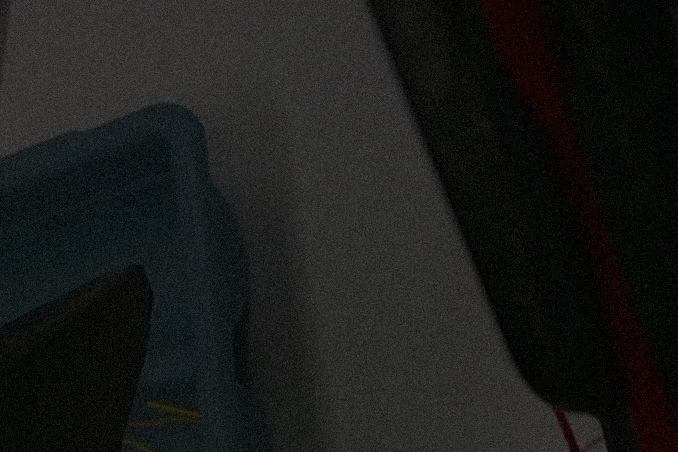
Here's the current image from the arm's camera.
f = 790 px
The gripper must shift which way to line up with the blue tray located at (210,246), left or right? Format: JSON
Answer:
{"result": "left"}
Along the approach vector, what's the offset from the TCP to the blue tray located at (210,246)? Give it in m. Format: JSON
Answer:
{"result_m": 0.153}
